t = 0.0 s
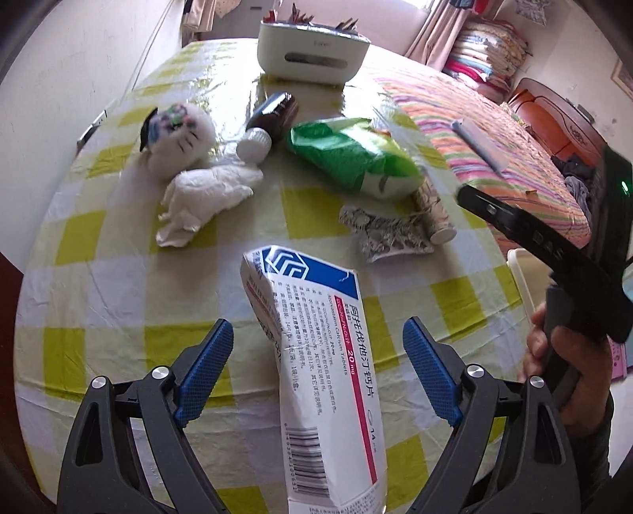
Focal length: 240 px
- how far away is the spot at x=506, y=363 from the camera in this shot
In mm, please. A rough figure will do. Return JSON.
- {"answer_mm": 176}
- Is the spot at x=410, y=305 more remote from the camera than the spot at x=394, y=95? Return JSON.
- {"answer": false}
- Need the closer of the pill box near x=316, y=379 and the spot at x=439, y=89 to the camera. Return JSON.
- {"answer": "pill box near x=316, y=379"}
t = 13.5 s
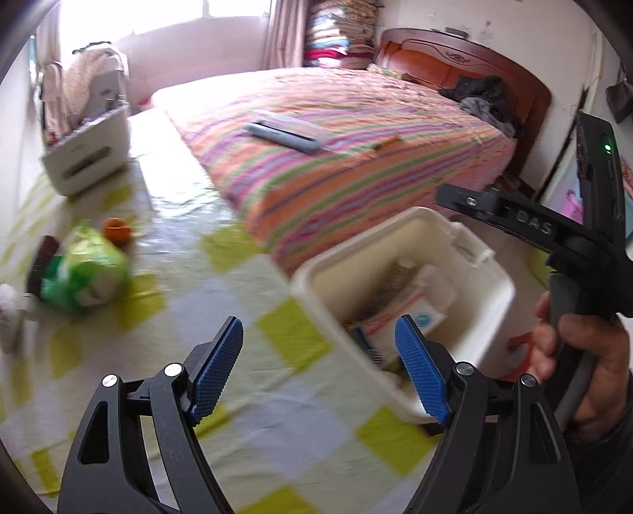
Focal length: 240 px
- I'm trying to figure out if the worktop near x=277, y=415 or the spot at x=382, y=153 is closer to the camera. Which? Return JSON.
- {"answer": "worktop near x=277, y=415"}
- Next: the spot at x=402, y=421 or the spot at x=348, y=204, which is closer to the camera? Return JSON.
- {"answer": "spot at x=402, y=421"}
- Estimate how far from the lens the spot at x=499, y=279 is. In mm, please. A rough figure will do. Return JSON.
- {"answer_mm": 241}
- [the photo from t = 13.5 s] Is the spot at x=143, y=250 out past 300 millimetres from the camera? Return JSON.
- {"answer": false}
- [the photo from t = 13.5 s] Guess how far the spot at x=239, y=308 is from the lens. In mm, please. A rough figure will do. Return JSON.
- {"answer_mm": 191}
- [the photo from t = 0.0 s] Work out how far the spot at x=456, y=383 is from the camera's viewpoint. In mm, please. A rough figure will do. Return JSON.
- {"answer_mm": 67}
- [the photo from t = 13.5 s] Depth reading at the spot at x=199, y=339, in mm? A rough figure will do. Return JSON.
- {"answer_mm": 169}
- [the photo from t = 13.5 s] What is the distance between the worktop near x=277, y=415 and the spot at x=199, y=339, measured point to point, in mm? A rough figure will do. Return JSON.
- {"answer_mm": 84}
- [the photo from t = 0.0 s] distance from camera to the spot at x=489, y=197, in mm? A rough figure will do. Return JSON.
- {"answer_mm": 142}
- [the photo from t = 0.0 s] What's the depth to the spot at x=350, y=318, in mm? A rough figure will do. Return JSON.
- {"answer_mm": 130}
